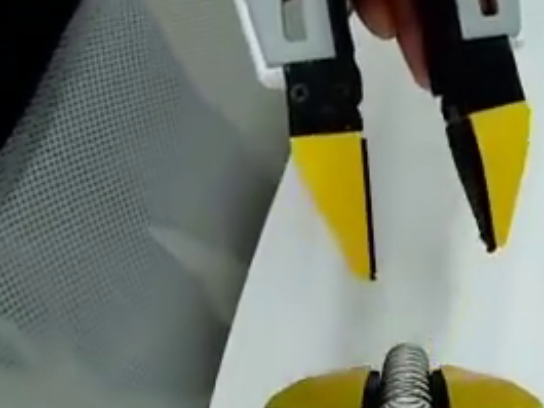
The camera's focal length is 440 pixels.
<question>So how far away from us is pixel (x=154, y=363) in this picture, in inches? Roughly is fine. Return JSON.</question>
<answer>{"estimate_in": 12}</answer>
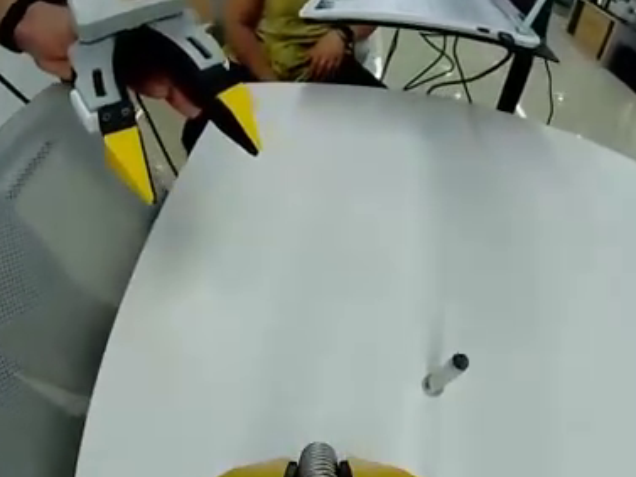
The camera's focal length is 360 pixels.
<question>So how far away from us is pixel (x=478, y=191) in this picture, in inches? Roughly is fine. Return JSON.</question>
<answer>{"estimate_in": 14}</answer>
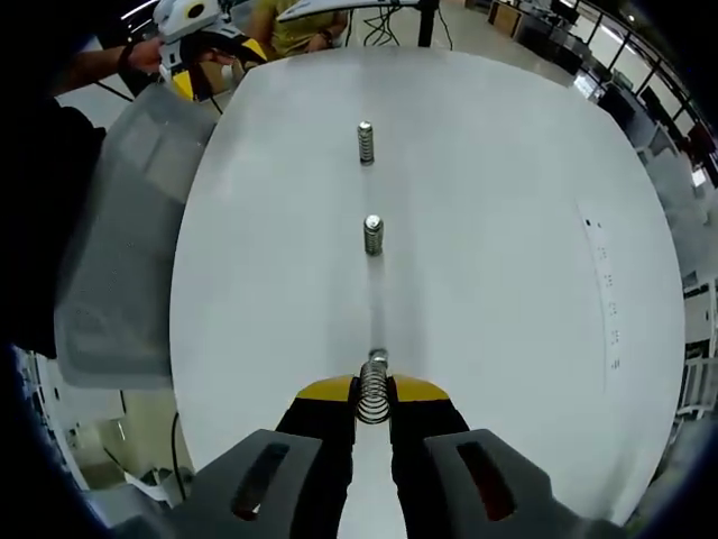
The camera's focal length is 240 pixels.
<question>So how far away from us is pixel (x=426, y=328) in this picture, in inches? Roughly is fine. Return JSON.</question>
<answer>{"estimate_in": 8}</answer>
